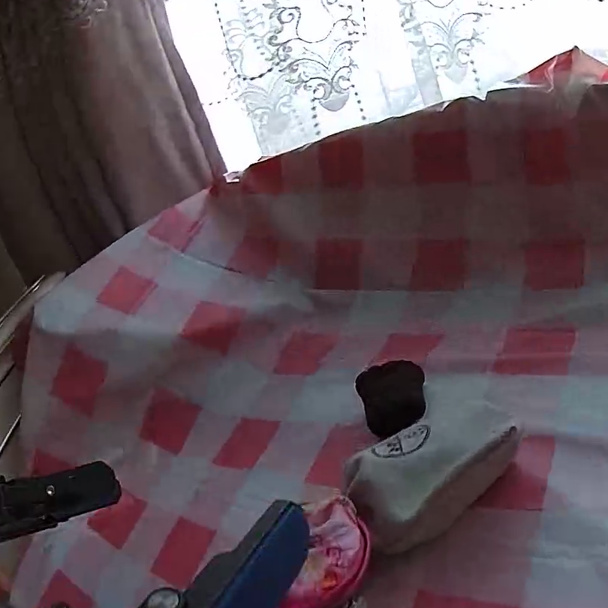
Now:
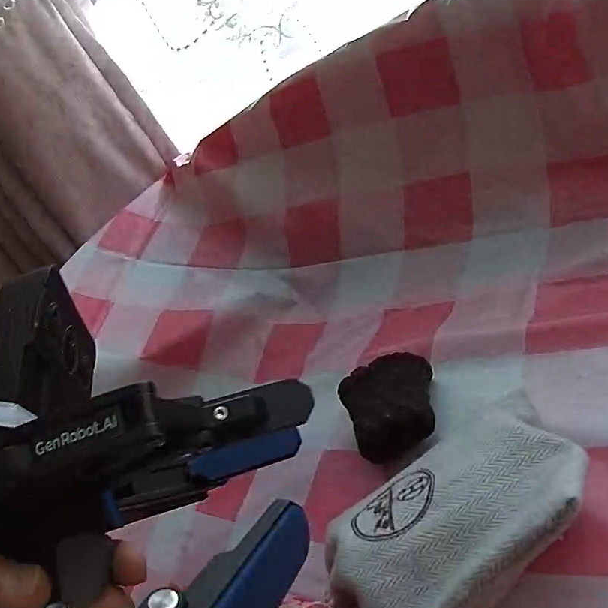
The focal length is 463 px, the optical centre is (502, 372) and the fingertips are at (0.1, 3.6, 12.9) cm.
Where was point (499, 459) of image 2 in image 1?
[474, 423]
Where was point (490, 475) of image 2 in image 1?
[468, 431]
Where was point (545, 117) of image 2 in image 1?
[531, 206]
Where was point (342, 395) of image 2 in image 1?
[358, 383]
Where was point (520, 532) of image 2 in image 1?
[479, 469]
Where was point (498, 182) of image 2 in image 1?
[488, 249]
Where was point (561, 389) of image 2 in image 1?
[513, 397]
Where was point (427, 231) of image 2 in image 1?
[429, 278]
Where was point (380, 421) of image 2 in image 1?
[387, 402]
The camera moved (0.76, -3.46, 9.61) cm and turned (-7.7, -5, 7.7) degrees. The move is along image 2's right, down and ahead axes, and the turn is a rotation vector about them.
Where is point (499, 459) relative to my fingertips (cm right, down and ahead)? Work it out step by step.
In image 1: (474, 423)
Lens distortion: small
Corrected for the turn = (474, 423) rotated by (7.7, 5, -7.7) degrees = (517, 361)
Disparity in y = 361 - 459 = -98 px
Pixels from centre = 361 - 372 = -11 px
Depth = (focal length * move down - pixels from centre * move ahead) / disparity = (463 * (-3.46) - (-11) * 9.61) / (-98) = (-1601.98 - (-105.71)) / (-98) = -1496.27 / (-98) = 15.3 cm
Right of the camera = (x - centre x) * depth / focal length = (499 - 502) * 15.3 / 463 = -0.1 cm
Down from the camera = (y - centre y) * depth / focal length = (459 - 372) * 15.3 / 463 = 2.9 cm
Offset = (right, down, depth) - fingertips = (-0.1, 2.9, 15.3) - (0.1, 3.6, 12.9) = (-0.2, -0.7, 2.4) cm
Would closing now pinch that exact spot? no
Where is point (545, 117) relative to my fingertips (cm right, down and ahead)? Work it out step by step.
In image 1: (531, 206)
Lens distortion: too large to triangulate
Estimated depth ≈ 28.4 cm
Right of the camera ≈ 3.0 cm
Down from the camera ≈ -17.6 cm
Offset = (right, down, depth) - fingertips = (3.0, -17.6, 28.4) - (0.1, 3.6, 12.9) = (2.9, -21.2, 15.5) cm
Would closing now pinch that exact spot? no
